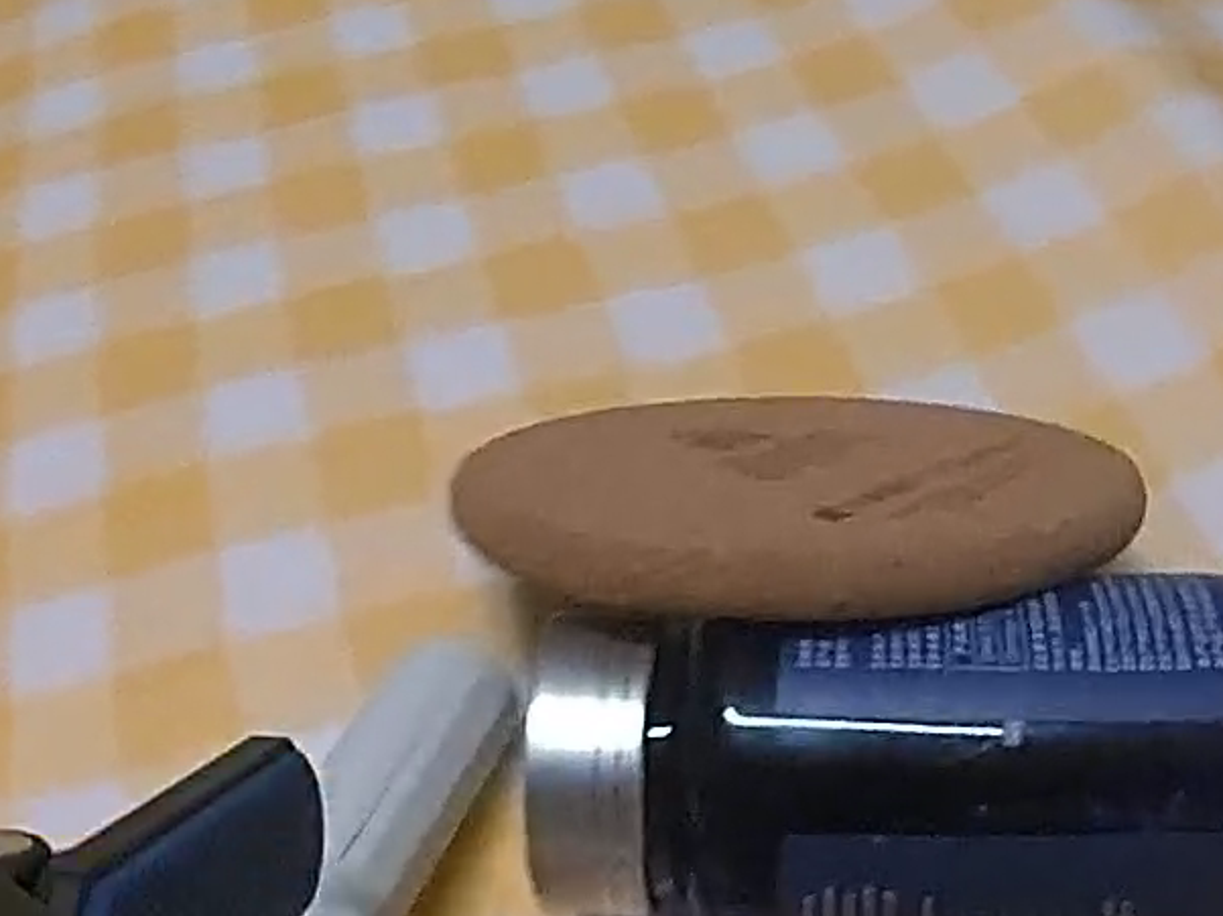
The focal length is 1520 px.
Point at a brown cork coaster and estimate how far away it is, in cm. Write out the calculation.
Pixel: (775, 508)
Opposite edges: (452, 507), (1144, 507)
Size in pixels = 1144 - 452 = 692 px
Physical size ≈ 9.0 cm
Distance from the camera = focal length * physical size / size in pixels = 1520 * 9.0 / 692 = 19.8 cm
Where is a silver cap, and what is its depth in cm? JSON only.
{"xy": [582, 738], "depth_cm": 17.6}
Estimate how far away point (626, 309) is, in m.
0.28
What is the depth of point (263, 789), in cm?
12.5
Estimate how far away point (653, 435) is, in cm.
22.0
